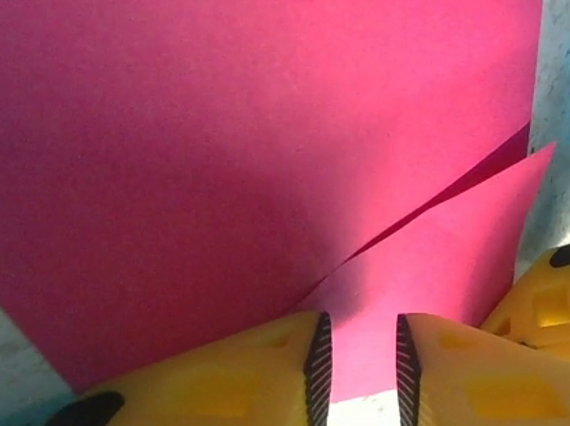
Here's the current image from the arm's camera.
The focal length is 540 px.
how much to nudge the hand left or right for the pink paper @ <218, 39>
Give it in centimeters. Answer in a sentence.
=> With respect to the gripper tips, the lateral displacement of the pink paper @ <218, 39> is 1.7 centimeters left.
